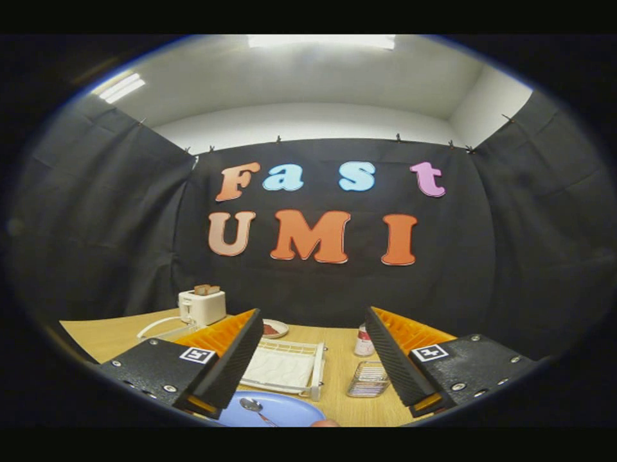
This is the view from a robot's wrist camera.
Figure out whether the small dish at 277,326 or the white dish rack at 287,367 is nearer the camera. The white dish rack
Check the photo: how much farther is the spot at pixel 239,136 than the spot at pixel 286,239? 332 millimetres
Can you tell how far the white toaster at 204,306 is from the camera? 613 millimetres
Could you check which is nearer to the camera, the can at 364,342 or the spot at pixel 229,264? The can at 364,342
